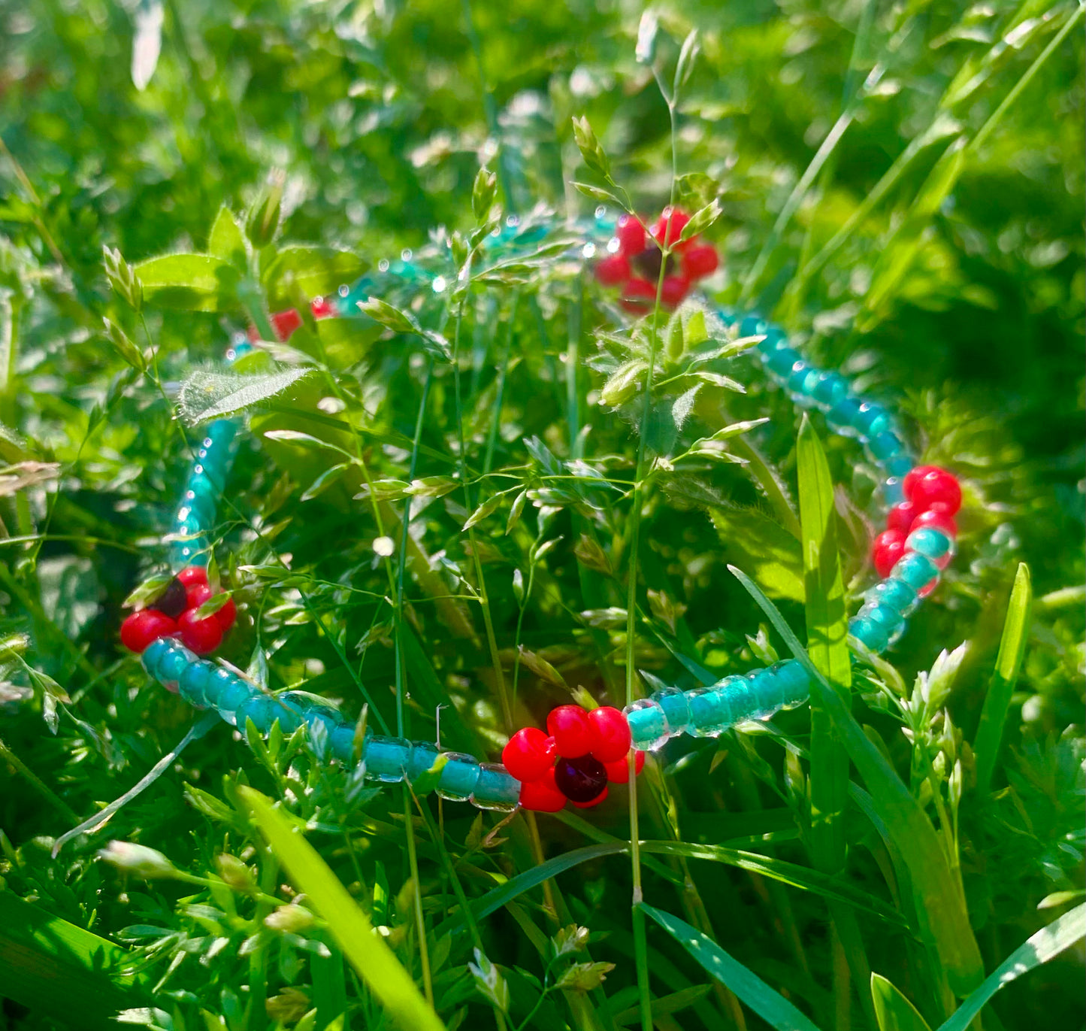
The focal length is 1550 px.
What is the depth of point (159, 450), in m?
0.143
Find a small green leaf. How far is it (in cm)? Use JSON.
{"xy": [189, 283], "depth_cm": 13.0}
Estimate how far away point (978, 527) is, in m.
0.142
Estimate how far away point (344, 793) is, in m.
0.097
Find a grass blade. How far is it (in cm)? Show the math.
Pixel: (898, 823)
Edge pixels: (732, 566), (980, 980)
Span in pixels = sqrt((980 - 732)^2 + (980 - 566)^2) = 483 px
True span ≈ 3.2 cm
Distance = focal length * true span / span in pixels = 1550 * 3.2 / 483 = 10.3 cm
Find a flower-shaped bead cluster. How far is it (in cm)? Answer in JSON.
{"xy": [570, 757], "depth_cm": 11.0}
